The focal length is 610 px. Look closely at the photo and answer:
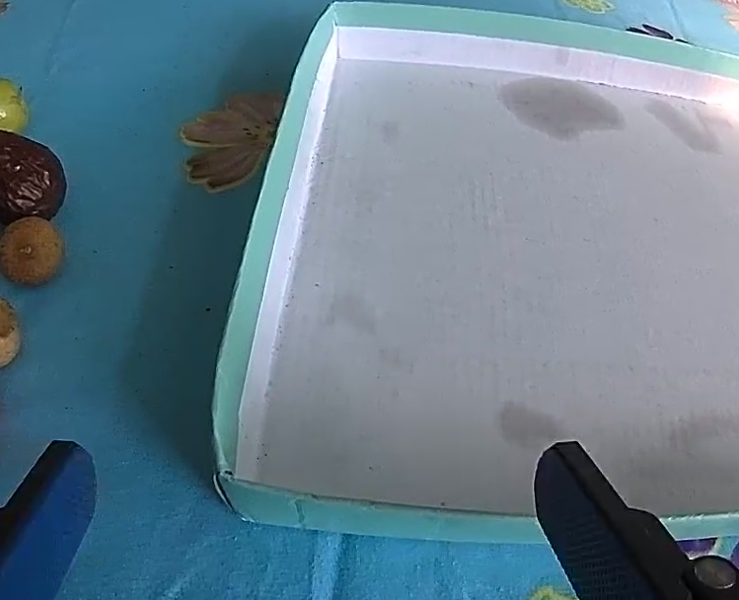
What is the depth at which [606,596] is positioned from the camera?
81mm

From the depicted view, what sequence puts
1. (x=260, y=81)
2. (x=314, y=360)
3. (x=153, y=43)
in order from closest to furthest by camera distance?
(x=314, y=360) < (x=260, y=81) < (x=153, y=43)

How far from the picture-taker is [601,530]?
85 millimetres

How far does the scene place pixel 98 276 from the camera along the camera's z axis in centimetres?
20.2

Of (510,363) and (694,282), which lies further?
(694,282)

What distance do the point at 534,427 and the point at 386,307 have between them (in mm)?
60

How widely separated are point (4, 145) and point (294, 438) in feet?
0.520

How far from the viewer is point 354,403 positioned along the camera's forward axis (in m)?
0.174

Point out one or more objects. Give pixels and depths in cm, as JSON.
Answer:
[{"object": "shallow teal cardboard tray", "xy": [260, 238], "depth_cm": 17.5}]

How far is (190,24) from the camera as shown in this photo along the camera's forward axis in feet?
1.031

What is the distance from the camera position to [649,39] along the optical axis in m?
0.262

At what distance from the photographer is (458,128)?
0.826 feet

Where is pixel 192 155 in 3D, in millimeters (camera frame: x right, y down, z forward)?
(-75, -62, 245)

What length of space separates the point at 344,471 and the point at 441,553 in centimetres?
3.5

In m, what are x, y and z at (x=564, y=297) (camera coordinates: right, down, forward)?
(0.066, -0.001, 0.198)

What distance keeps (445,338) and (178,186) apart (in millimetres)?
125

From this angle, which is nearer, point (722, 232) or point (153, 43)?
point (722, 232)

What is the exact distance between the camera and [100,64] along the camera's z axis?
0.291m
